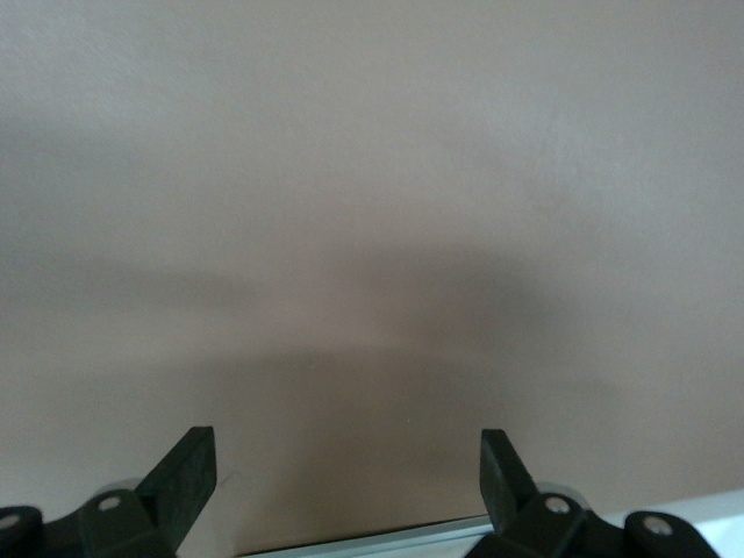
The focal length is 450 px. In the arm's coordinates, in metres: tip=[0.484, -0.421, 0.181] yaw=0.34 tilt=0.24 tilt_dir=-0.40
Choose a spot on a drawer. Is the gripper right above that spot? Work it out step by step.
Drawer: pixel (384, 537)
Where the gripper would land: (317, 306)
Offset right in the picture ≈ 0.048 m
Offset up in the picture ≈ -0.225 m
Picture right, in the arm's axes = (cos(yaw), sin(yaw)) = (cos(0.34), sin(0.34)) = (0.943, 0.333)
Picture up, in the arm's axes = (-sin(yaw), cos(yaw)) = (-0.333, 0.943)
Move = offset right * picture right + offset up * picture up = 0.048 * (0.943, 0.333) + (-0.225) * (-0.333, 0.943) = (0.120, -0.196) m
Target = tip + move = (0.484, -0.421) + (0.120, -0.196) = (0.604, -0.617) m
Distance to move = sqrt(0.120^2 + (-0.196)^2) = 0.230 m
Lined up (within 0.02 m)? 0.230 >= 0.02, so no
